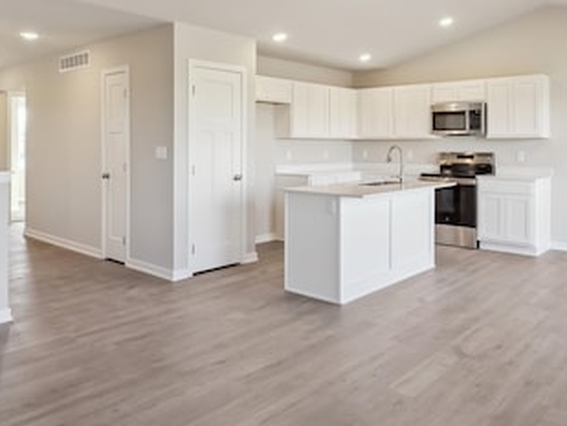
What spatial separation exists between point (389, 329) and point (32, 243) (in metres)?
5.43

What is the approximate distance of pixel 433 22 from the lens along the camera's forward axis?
6.04 meters

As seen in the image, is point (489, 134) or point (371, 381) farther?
point (489, 134)

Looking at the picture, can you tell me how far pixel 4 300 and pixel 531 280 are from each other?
4595 millimetres

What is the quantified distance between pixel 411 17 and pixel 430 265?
2.92 metres

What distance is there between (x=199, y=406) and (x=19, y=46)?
17.8ft

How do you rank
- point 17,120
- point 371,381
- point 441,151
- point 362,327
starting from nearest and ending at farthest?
point 371,381, point 362,327, point 441,151, point 17,120

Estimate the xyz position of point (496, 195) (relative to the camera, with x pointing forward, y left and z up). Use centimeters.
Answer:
(604, -262, 23)

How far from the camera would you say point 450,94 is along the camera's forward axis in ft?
21.7

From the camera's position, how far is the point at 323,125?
7253mm

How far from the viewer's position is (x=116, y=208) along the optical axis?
6.03m

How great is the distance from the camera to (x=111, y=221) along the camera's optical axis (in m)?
6.16

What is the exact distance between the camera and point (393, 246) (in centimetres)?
492

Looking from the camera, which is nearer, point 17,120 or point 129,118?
point 129,118

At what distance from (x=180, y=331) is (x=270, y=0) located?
10.3 feet

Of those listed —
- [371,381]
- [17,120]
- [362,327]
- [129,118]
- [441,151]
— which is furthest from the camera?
[17,120]

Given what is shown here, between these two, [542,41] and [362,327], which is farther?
[542,41]

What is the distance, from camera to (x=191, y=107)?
5225 millimetres

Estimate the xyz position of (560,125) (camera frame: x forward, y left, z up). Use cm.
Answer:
(595, -345, 108)

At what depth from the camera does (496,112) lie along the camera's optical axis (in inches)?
244

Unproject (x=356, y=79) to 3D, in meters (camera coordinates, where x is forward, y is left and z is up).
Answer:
(8.16, -1.24, 2.22)

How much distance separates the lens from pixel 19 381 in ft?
10.7

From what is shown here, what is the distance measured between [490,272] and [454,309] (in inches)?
51.3
